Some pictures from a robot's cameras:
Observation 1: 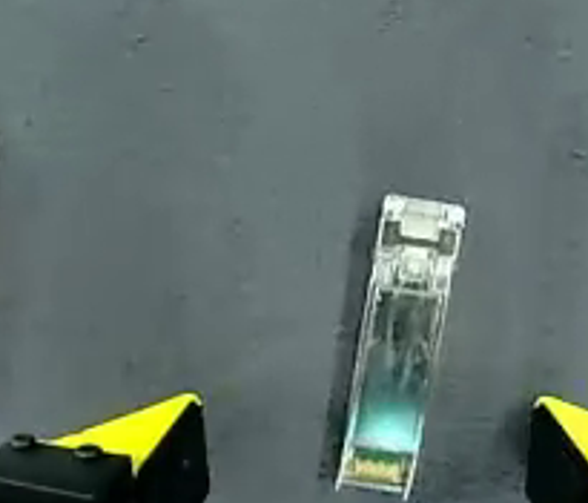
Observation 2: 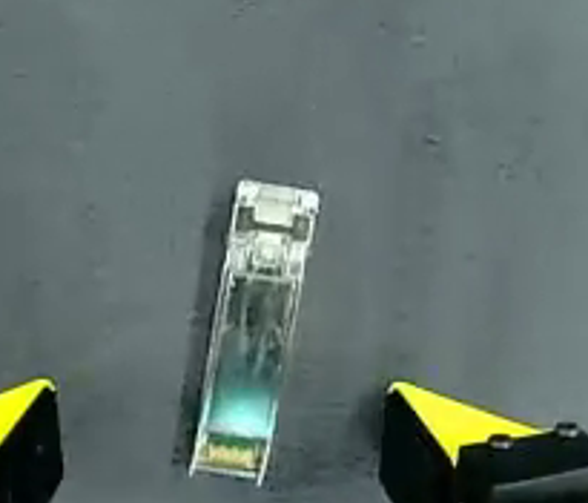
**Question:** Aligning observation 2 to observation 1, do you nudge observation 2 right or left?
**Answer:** Right.

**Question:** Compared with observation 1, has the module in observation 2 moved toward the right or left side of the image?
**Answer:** Left.

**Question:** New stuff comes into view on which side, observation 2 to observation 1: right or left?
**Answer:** Left.

